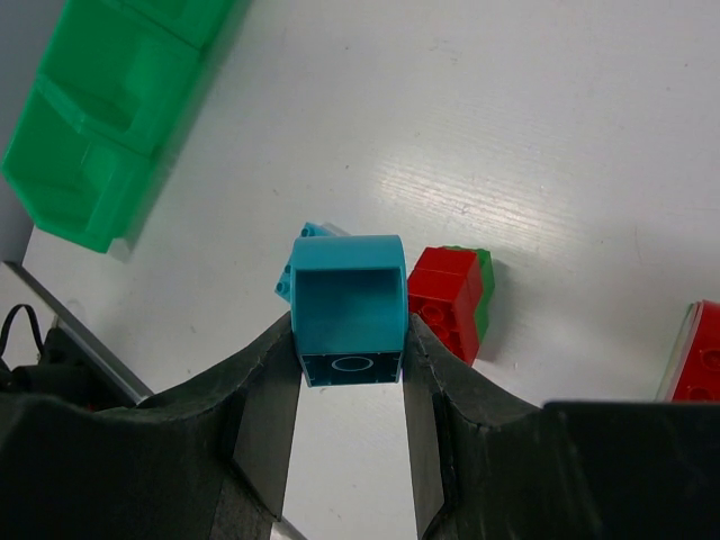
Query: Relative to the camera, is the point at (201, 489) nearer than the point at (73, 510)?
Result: no
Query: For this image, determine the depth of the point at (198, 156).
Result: approx. 18.0 inches
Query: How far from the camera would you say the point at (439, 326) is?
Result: approx. 9.8 inches
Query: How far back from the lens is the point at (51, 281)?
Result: approx. 23.2 inches
